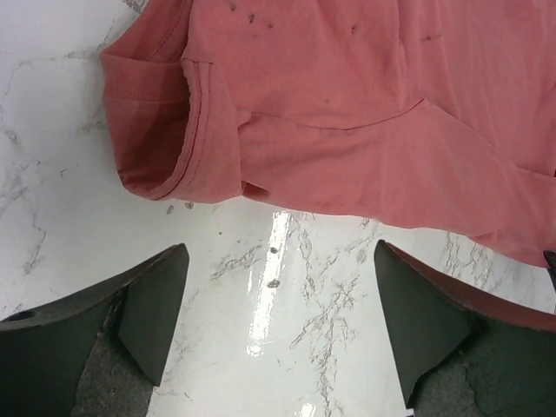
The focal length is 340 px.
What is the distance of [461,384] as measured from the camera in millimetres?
75

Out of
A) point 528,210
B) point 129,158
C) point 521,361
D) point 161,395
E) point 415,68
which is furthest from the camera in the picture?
point 528,210

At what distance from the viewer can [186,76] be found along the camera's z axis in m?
0.173

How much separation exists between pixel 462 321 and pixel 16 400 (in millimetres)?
87

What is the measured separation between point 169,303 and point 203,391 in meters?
0.130

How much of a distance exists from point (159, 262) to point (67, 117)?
100 mm

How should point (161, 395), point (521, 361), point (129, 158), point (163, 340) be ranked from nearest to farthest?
1. point (521, 361)
2. point (163, 340)
3. point (129, 158)
4. point (161, 395)

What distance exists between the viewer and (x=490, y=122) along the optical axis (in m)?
0.417

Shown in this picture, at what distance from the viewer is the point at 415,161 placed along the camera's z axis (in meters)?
0.310

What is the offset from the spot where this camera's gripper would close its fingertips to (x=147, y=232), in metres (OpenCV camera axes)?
(-0.074, -0.006, 0.041)

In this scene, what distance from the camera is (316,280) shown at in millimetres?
271

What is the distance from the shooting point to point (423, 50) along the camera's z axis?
1.060 ft

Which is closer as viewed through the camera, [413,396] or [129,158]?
[413,396]

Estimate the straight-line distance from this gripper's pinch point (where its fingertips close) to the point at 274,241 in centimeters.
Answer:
9.4

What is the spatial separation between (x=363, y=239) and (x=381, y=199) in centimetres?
4.0

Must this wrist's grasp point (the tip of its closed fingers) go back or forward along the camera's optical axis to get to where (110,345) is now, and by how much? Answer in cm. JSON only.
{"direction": "back", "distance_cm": 6.7}

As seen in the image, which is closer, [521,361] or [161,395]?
[521,361]

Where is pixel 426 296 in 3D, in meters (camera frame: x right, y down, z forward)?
(0.039, 0.024, 0.093)

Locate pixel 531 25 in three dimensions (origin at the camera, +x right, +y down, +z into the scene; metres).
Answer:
(0.337, -0.250, 0.457)

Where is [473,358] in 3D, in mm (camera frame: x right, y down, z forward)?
(40, 31, 71)

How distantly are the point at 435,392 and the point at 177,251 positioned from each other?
0.323 ft

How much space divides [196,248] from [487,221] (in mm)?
360

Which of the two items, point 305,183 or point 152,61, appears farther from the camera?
point 305,183

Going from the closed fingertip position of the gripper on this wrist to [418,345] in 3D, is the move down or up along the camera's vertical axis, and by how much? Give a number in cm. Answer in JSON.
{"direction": "down", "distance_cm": 2.1}

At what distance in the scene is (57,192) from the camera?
0.537 ft

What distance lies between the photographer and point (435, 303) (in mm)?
88

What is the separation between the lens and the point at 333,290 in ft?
0.930
